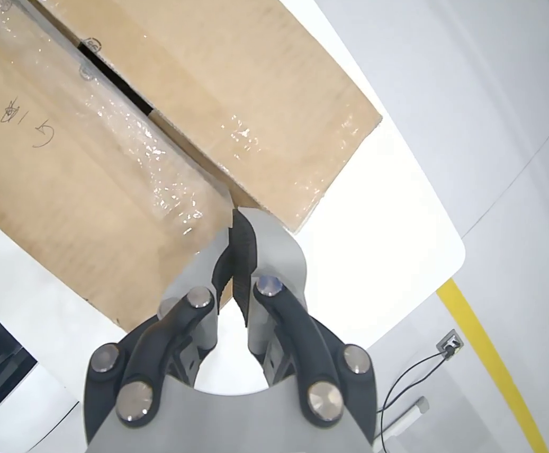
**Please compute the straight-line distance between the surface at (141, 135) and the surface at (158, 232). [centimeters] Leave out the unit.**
6.4

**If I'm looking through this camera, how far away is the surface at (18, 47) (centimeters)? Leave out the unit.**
12.2

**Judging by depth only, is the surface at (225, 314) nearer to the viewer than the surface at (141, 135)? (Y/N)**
N.

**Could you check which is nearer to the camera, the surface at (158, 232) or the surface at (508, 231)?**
surface at (158, 232)

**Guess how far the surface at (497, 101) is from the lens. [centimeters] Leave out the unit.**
113.1

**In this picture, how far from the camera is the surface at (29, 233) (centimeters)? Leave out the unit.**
14.4

